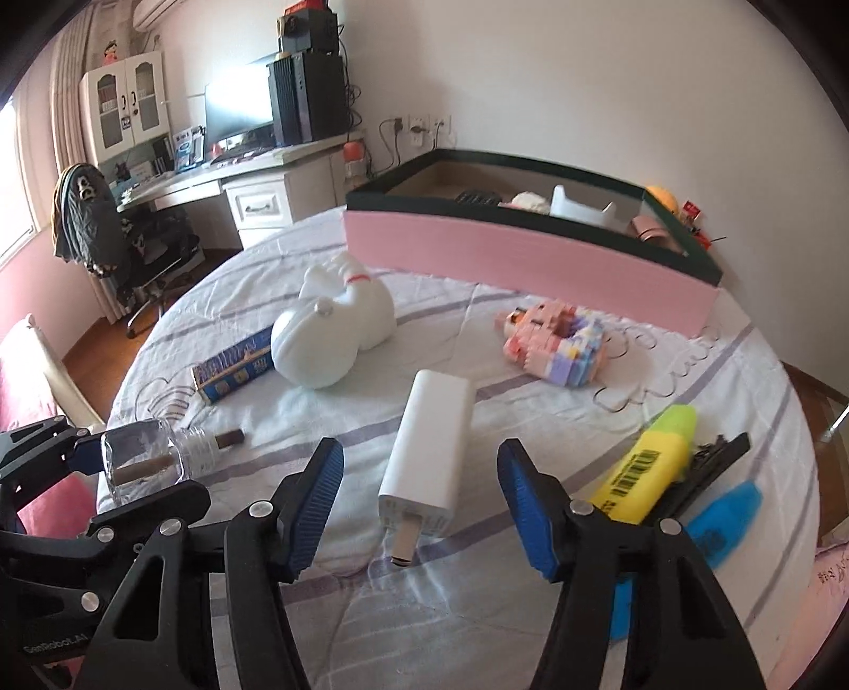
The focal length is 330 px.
1. Estimate how far the yellow highlighter at [645, 464] lies from the pink block toy at [552, 339] in the physical scene. [metres] No need to be exact. Leave out the unit.
0.07
2. Let me know the depth of the white charger. [metres] No need to be exact. Leave out the unit.
0.09
3. Looking at the white charger, how wide is it? [metres] No need to be exact. Leave out the unit.
0.02
4. Straight-line distance, the white charger at [430, 456] to the bed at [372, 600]? [metres] No need to be exact. Leave out the unit.
0.06
